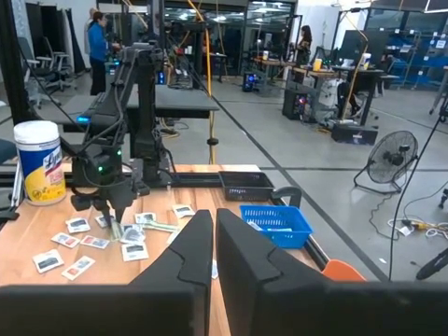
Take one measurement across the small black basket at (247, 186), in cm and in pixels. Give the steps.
Actual size ≈ 15.8 cm
Edge pixels: (222, 186), (273, 186)
Size in pixels = 273 - 222 = 51 px
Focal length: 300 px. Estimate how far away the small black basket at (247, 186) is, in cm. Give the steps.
Depth = focal length × actual size / size in pixels = 300 × 15.8 / 51 = 92.9 cm
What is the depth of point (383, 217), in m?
2.492
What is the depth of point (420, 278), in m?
1.835
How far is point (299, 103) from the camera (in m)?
5.121
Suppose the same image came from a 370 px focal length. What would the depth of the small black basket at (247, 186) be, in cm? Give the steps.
Depth = focal length × actual size / size in pixels = 370 × 15.8 / 51 = 114.6 cm
